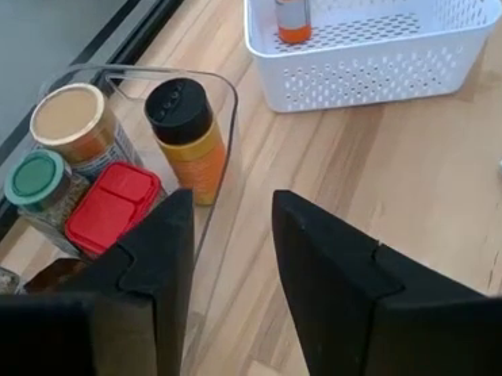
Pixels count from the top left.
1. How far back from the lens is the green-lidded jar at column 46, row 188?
29 centimetres from the camera.
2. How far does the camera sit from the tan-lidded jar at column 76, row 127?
I'd say 31 centimetres.
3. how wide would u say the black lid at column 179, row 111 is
Maybe 4 centimetres.
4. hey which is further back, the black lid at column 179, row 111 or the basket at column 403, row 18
The basket is the more distant one.
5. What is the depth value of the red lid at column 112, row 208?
Estimated at 30 centimetres.
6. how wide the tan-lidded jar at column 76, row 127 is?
The tan-lidded jar at column 76, row 127: about 5 centimetres.
